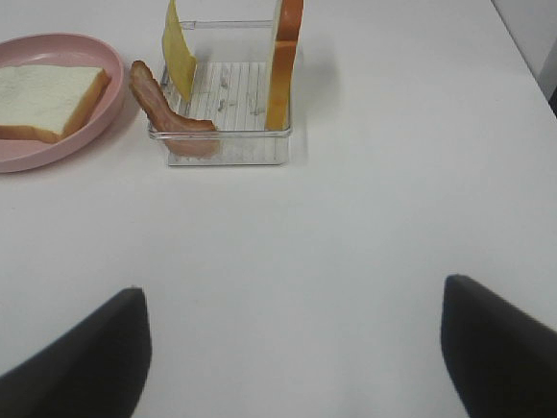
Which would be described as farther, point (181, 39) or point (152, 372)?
point (181, 39)

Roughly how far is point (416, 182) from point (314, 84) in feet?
0.582

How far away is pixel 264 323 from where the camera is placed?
0.372 metres

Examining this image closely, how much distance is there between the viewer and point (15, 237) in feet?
1.414

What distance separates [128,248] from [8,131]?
0.635ft

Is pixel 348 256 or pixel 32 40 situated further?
pixel 32 40

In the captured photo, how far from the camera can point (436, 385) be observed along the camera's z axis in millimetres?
339

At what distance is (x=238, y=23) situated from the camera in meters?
0.545

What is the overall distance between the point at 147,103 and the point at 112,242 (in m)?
0.127

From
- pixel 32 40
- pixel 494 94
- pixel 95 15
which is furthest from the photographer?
pixel 95 15

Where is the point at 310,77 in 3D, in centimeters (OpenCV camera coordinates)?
(3.8, -15.5, 55.9)

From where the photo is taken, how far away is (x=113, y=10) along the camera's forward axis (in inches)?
25.86

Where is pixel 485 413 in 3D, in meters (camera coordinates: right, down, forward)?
(0.042, 0.042, 0.100)

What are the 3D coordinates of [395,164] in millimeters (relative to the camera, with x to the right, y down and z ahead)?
(115, -44, 469)

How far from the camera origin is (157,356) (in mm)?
361

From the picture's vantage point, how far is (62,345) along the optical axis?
3.52 inches

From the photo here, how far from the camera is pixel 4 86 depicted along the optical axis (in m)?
0.525

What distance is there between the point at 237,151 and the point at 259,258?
4.45 inches

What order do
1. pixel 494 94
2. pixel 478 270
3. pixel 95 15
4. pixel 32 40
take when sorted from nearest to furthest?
pixel 478 270, pixel 494 94, pixel 32 40, pixel 95 15

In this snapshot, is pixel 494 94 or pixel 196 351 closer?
pixel 196 351

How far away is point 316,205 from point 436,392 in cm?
18.3

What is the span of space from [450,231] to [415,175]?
0.224 feet

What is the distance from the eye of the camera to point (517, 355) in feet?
0.283
